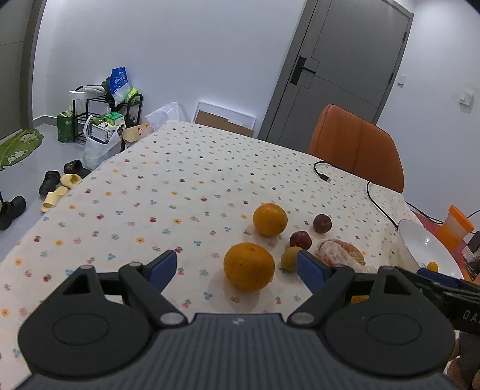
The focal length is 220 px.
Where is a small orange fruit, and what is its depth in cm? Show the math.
Location: (249, 267)
Opposite edges: (223, 264), (274, 269)
Size in pixels = sqrt((274 - 223)**2 + (269 - 264)**2) = 51 px
Actual size ~ 4.2 cm
Depth = focal length * actual size / size in pixels = 220 * 4.2 / 51 = 18.1 cm
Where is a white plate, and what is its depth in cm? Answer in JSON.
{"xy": [419, 247], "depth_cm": 32.5}
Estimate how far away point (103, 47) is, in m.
1.305
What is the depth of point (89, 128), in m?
1.321
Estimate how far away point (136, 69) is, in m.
1.439
